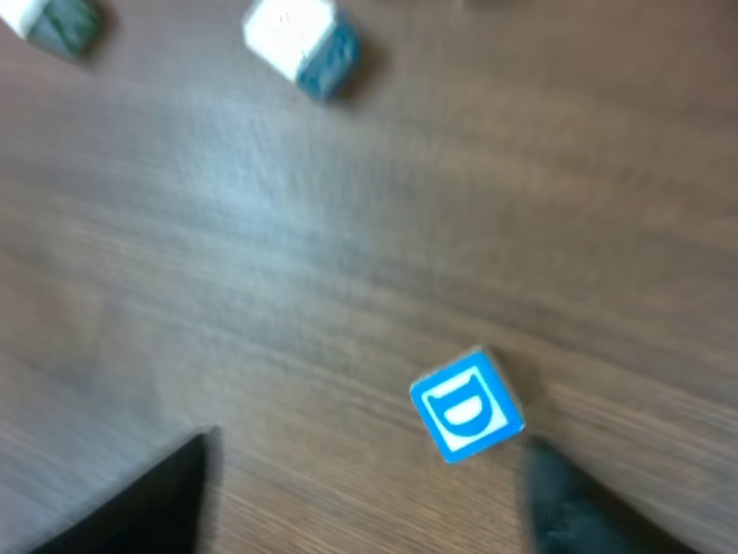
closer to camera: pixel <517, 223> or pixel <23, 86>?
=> Pixel <517, 223>.
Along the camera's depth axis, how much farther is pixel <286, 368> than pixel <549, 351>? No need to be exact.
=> 1 inch.
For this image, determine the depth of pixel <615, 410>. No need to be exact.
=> 7 inches.
